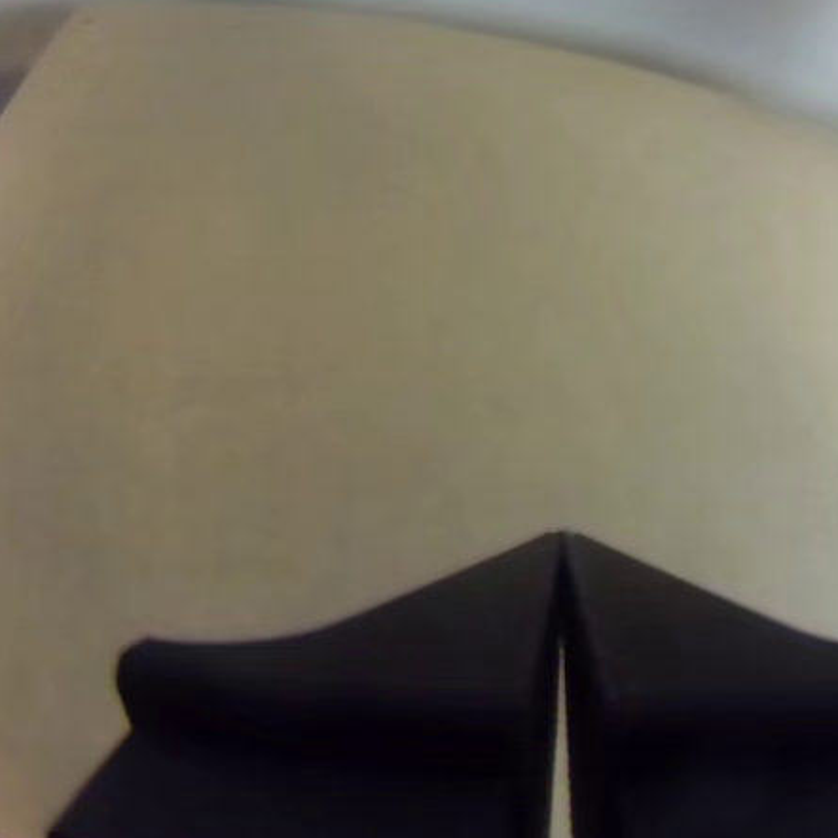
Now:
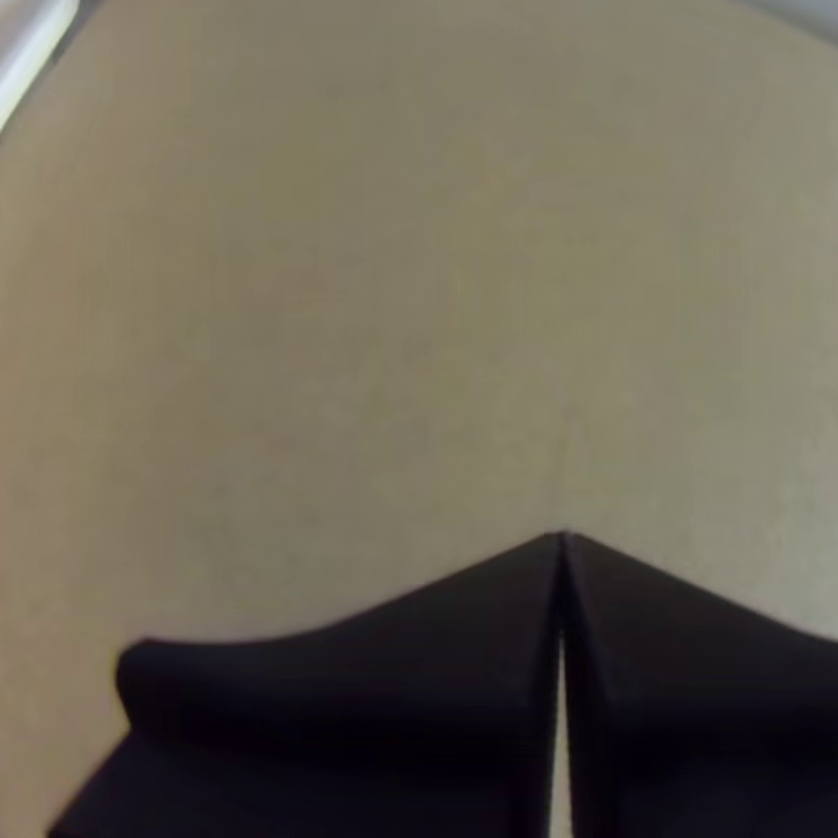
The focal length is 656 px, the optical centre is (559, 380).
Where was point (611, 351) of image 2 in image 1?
[406, 377]
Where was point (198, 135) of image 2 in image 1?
[73, 233]
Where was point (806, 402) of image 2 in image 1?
[602, 404]
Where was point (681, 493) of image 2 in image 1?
[474, 494]
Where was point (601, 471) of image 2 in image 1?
[398, 479]
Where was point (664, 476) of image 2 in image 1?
[456, 480]
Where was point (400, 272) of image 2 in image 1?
[228, 329]
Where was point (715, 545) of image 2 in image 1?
[510, 537]
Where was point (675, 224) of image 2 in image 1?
[471, 260]
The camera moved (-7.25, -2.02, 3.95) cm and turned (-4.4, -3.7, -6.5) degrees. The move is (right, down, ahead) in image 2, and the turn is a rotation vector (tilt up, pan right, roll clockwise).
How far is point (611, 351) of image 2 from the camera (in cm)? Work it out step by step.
Same point in image 1: (406, 377)
Lens distortion: small
With the camera's turn undone = (406, 377) rotated by (4.4, 3.7, 6.5) degrees = (454, 312)
Shift in x = 454 - 611 = -157 px
Pixels from centre = 454 - 559 = -105 px
Depth = (focal length · move right - pixels from centre · move ahead) / shift = (656 · (-7.25) - (-105) · 3.95) / (-157) = (-4756 - (-414.75)) / (-157) = -4341.25 / (-157) = 27.7 cm
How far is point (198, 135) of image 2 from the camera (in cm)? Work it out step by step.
Same point in image 1: (73, 233)
Lens distortion: too large to triangulate
Estimated depth ≈ 24.9 cm
